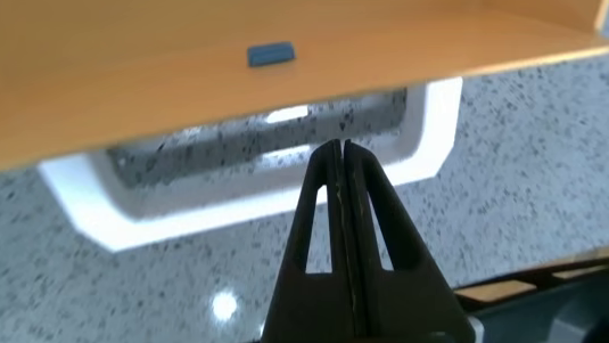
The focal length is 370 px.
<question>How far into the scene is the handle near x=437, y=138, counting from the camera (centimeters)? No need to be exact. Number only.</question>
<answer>15</answer>
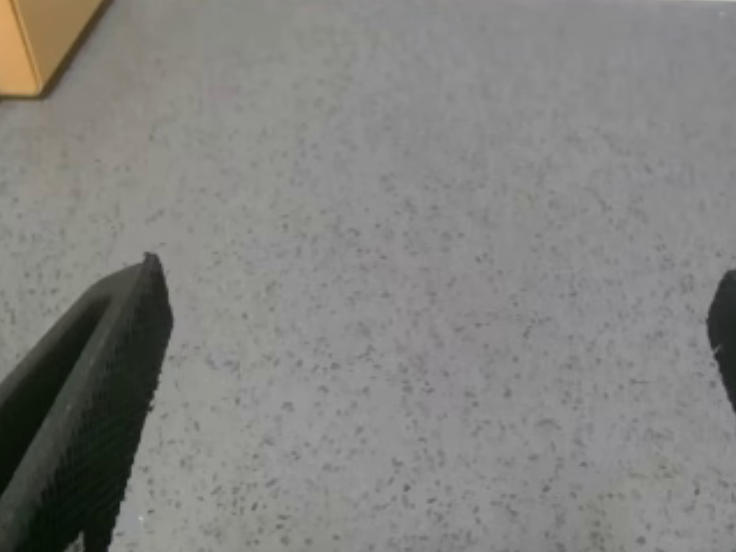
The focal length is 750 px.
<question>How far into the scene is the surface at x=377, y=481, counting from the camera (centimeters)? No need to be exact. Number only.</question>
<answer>29</answer>
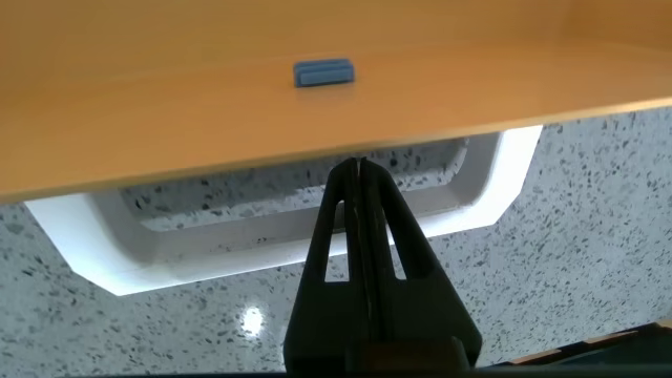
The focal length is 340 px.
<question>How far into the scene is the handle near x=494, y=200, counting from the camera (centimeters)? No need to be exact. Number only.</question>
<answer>13</answer>
